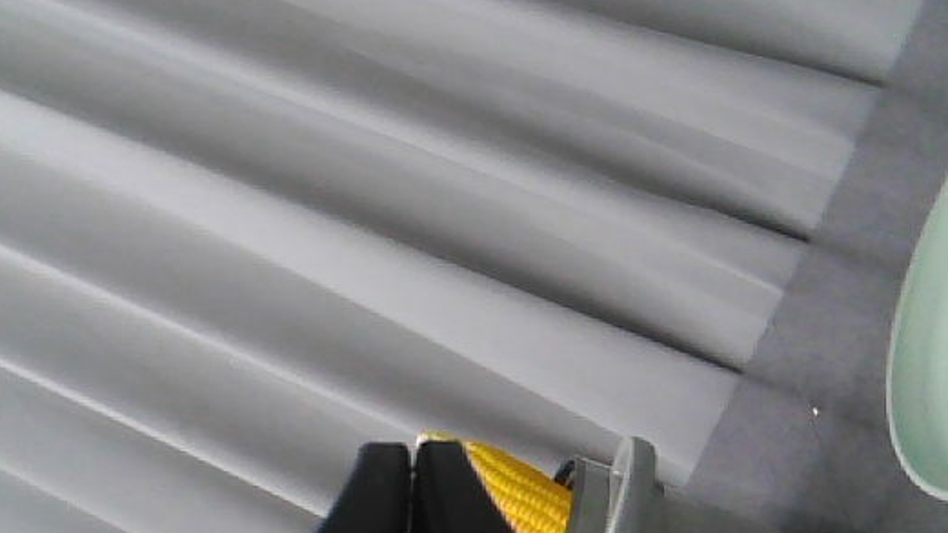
Q1. How far should the hand move laterally to line up with the green plate? Use a full sentence.
A1. The left/right displacement of the green plate relative to the tool tip is 225 mm to the right.

Q2. How far does the TCP still need to travel forward to reach the level of the green plate? Use a full sentence.
A2. Only counting the approach direction, the green plate is forward of the fingertip plane by 240 mm.

